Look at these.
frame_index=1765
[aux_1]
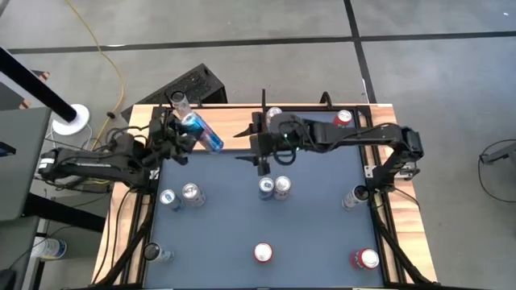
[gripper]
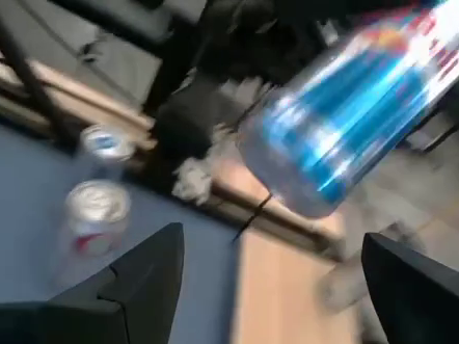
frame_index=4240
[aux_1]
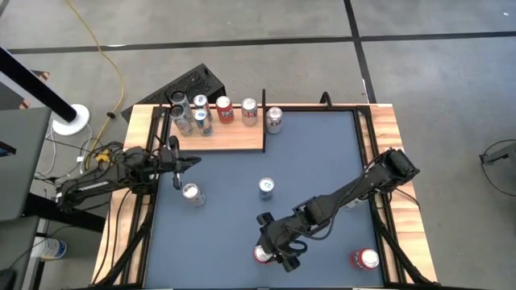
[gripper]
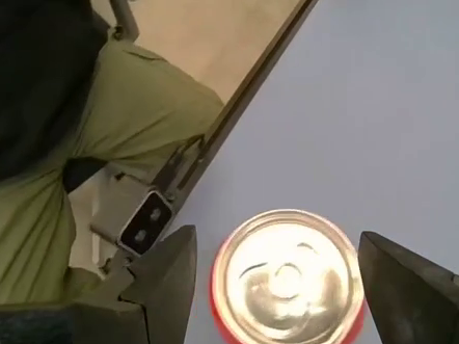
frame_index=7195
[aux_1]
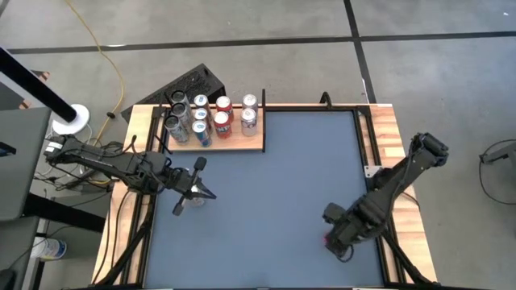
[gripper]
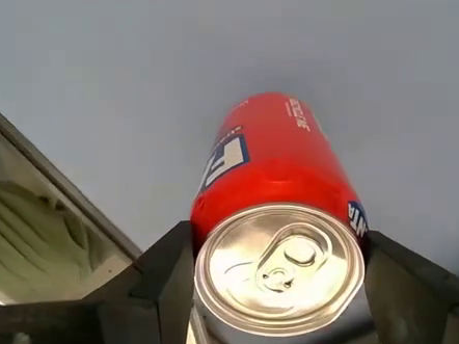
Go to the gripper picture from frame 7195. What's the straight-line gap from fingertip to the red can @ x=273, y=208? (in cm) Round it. 3
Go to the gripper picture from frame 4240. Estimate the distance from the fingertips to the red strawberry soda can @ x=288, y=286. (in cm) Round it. 2
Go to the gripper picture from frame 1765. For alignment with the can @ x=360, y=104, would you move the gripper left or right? right
